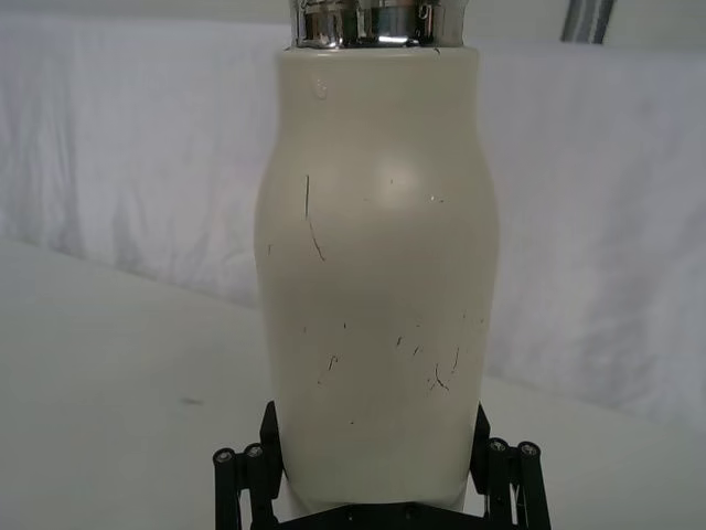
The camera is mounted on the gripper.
Give the pixel coordinates of the thermos. -> column 376, row 265
The point at column 181, row 289 is how far from the camera, in millimeters? -> ~551mm.
how far away is the point at column 370, row 154 from the camera in this shot
Measure in millimeters. -> ~93mm.
